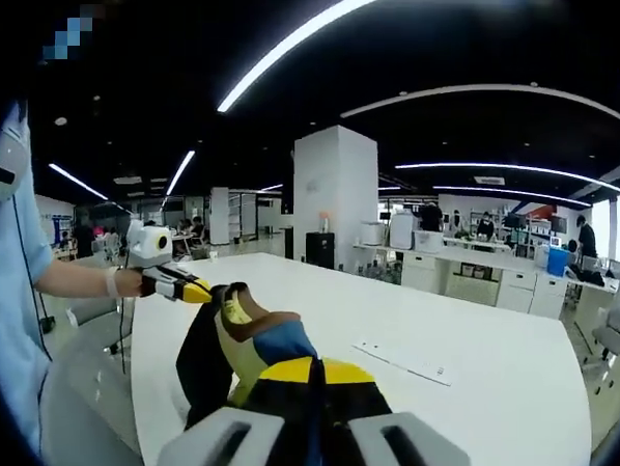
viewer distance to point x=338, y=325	26 inches
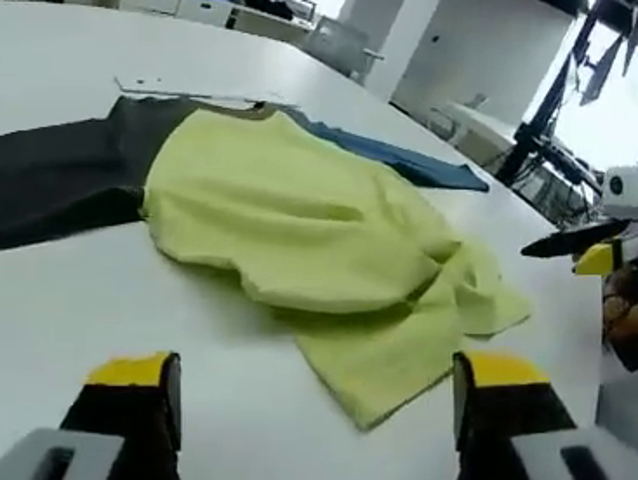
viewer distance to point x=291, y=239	10 inches
